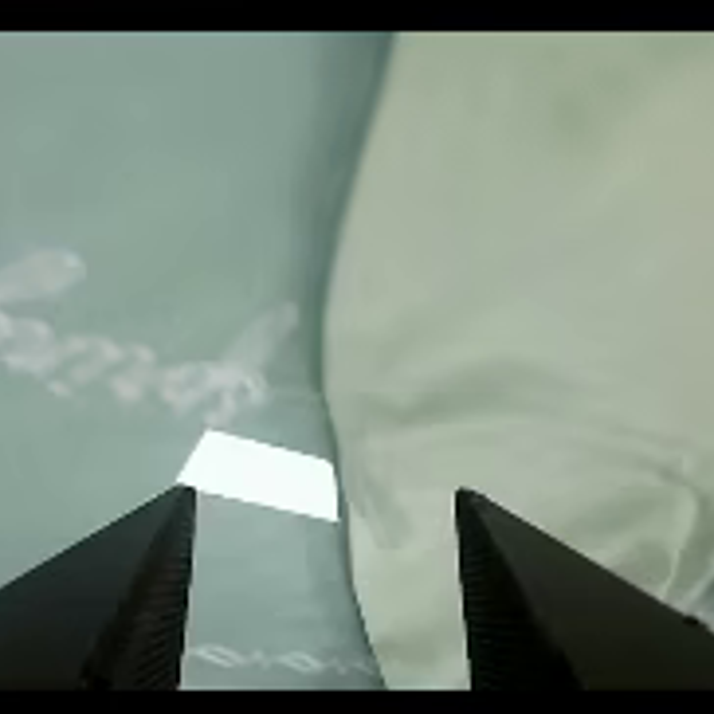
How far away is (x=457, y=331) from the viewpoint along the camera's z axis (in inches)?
11.85

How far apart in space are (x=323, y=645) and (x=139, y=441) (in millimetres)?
126

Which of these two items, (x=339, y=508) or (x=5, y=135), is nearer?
(x=5, y=135)

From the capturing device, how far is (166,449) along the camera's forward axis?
0.285m

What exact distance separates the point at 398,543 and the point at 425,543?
0.037 ft

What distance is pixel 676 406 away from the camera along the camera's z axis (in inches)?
13.97

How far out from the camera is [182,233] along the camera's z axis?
0.817ft

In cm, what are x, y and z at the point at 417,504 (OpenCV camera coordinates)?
(2.2, 5.2, 33.3)

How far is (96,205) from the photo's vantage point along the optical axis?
237 millimetres

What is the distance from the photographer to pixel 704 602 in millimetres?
423

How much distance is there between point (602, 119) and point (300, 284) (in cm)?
10.2

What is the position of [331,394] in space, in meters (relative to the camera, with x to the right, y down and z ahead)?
(-0.008, 0.012, 0.295)

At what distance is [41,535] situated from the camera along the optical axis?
0.287m

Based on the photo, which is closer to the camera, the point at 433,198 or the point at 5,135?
the point at 5,135

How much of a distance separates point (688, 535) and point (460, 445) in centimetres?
13.0

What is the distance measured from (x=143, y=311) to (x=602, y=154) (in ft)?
0.475

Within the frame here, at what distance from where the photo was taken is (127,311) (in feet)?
0.840

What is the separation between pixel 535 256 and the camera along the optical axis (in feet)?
0.979

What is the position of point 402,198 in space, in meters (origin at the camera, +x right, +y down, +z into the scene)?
(0.013, -0.045, 0.270)

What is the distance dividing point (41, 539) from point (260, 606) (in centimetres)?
8.5
